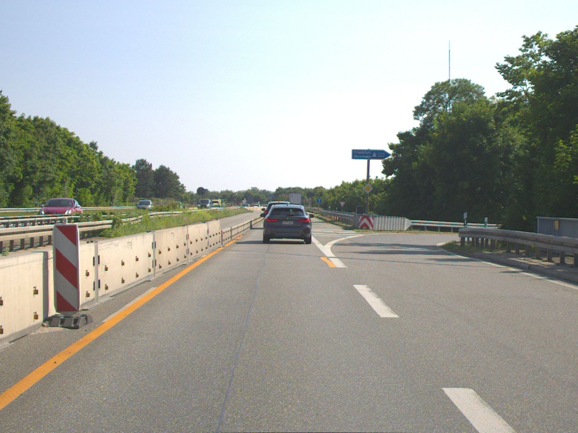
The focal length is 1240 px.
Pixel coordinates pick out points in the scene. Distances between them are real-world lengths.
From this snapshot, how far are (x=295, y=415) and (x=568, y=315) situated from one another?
860 cm

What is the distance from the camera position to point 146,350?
12.3m

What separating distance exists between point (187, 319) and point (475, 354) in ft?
14.8

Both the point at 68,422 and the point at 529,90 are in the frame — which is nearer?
the point at 68,422

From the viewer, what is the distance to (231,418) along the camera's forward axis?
8542 mm

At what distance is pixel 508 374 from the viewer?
35.5ft

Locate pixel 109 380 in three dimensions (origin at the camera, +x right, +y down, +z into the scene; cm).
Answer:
(-149, 135, 1028)

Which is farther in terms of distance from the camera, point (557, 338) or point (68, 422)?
point (557, 338)

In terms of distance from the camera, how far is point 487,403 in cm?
928

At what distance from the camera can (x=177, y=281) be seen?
881 inches

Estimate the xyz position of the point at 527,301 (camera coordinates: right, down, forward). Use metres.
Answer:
(3.57, 1.27, 18.47)

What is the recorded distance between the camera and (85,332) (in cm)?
1418

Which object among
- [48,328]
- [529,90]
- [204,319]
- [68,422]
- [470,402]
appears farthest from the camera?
[529,90]

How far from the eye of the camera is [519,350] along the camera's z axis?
12.4 m

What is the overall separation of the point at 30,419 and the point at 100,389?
1324 mm

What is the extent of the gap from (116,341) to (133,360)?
1642 millimetres

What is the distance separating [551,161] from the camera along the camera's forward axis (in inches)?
1857

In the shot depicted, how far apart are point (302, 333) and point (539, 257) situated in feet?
60.8

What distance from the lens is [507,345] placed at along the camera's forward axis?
13.0 metres

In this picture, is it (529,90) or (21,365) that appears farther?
(529,90)

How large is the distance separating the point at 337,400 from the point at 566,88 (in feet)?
113

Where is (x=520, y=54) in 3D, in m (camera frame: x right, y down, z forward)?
(9.80, -6.84, 52.32)

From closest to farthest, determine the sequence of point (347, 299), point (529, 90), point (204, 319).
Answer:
point (204, 319) < point (347, 299) < point (529, 90)
